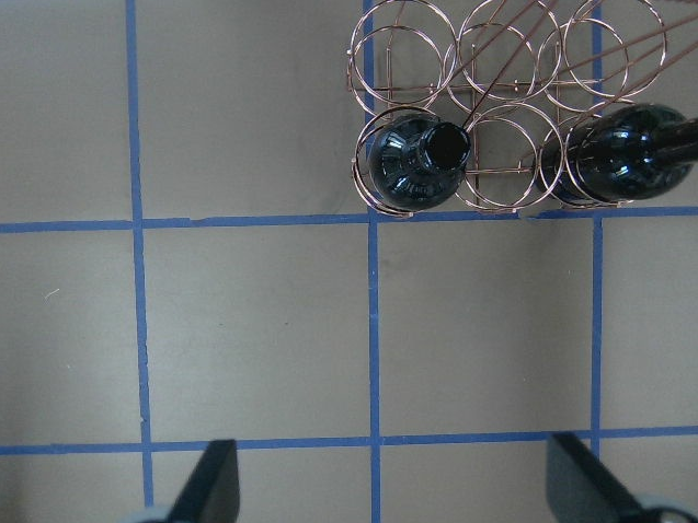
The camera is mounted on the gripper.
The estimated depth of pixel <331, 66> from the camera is 518 mm.
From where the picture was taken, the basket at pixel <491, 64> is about 519 mm away.
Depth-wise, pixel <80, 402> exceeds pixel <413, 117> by 175 mm.
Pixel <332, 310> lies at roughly 535 mm from the camera.
